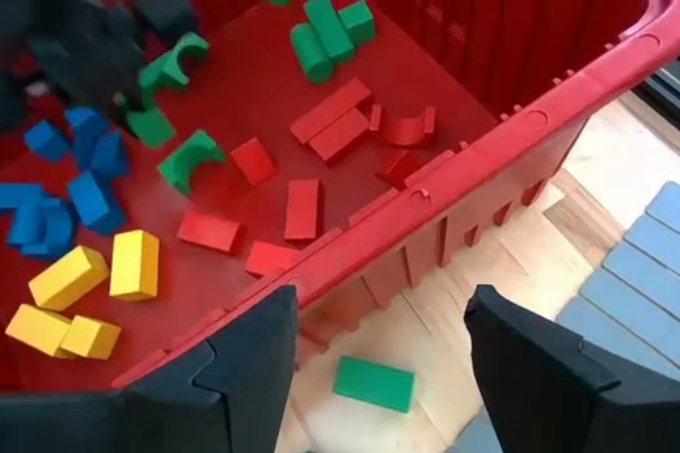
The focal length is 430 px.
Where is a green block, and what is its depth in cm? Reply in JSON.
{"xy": [374, 384], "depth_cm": 34.6}
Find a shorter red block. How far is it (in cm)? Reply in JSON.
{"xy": [205, 229], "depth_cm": 41.4}
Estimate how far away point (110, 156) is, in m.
0.459
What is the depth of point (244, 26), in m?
0.522
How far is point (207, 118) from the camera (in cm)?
48.1
